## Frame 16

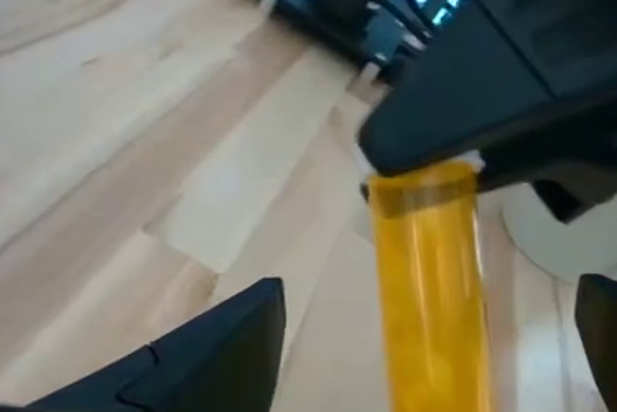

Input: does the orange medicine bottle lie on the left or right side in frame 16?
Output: right
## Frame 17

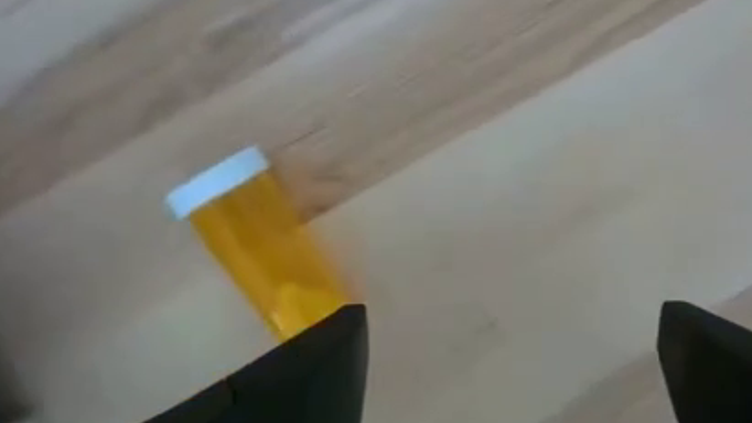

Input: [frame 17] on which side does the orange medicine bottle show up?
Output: left
